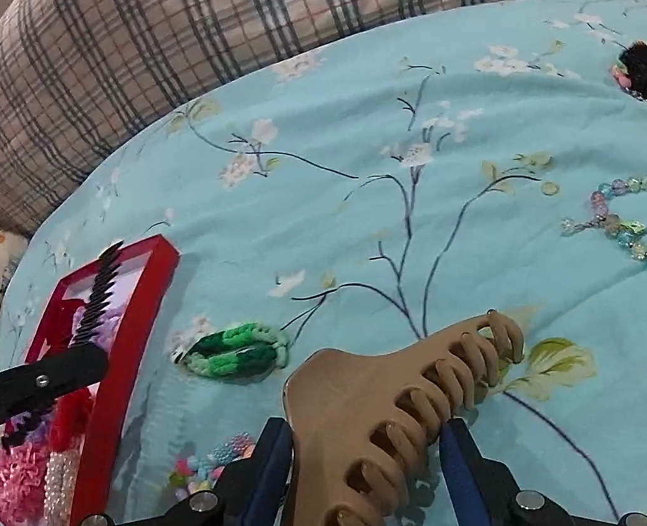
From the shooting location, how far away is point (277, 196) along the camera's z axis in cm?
31.8

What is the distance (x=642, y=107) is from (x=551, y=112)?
67 millimetres

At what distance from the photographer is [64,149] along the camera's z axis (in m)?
0.494

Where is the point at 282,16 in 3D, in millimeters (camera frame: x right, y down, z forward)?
(-55, -297, 396)

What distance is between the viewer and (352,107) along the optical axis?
315mm

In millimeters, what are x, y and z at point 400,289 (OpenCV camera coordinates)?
(39, 13, 197)

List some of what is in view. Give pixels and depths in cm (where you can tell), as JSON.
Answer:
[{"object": "green braided band", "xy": [236, 351]}, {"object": "box", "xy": [117, 373], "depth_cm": 24.7}]

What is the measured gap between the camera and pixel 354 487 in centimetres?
9.1

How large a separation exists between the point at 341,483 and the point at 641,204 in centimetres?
18.6

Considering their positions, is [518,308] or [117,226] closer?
[518,308]

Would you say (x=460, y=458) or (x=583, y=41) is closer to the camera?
(x=460, y=458)

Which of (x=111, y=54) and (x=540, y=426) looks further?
(x=111, y=54)

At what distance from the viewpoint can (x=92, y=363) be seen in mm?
159

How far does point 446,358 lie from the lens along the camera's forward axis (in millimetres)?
120

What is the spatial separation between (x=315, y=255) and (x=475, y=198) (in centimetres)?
10.8

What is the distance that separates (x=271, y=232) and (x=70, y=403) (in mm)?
211

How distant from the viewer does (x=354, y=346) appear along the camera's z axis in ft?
0.625

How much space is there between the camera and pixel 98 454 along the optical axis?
212mm
